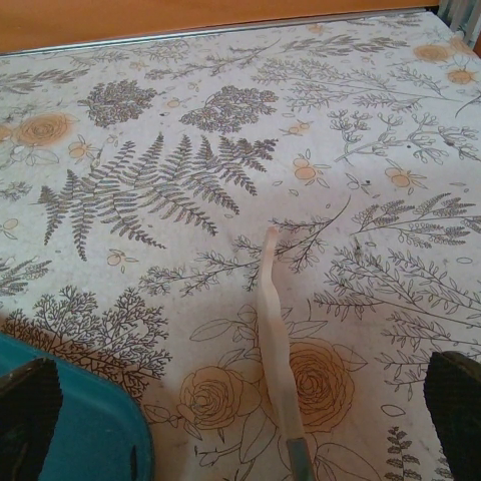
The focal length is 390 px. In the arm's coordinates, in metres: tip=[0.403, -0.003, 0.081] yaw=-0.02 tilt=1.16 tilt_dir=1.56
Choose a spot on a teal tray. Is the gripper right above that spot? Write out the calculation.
Teal tray: pixel (101, 441)
Spot straight below the gripper: (250, 444)
Gap right in the picture ≈ -0.057 m
Gap up in the picture ≈ 0.001 m
Picture right, in the arm's axes = (cos(yaw), sin(yaw)) = (cos(-0.02), sin(-0.02)) = (1.000, -0.020)
Picture up, in the arm's axes = (-sin(yaw), cos(yaw)) = (0.020, 1.000)
Move = gap right * picture right + gap up * picture up = -0.057 * (1.000, -0.020) + 0.001 * (0.020, 1.000) = (-0.057, 0.002) m
Goal = tip + move = (0.403, -0.003) + (-0.057, 0.002) = (0.346, -0.001) m
Length of the move = sqrt((-0.057)^2 + 0.002^2) = 0.057 m
Lined up (within 0.02 m)? 0.057 >= 0.02, so no
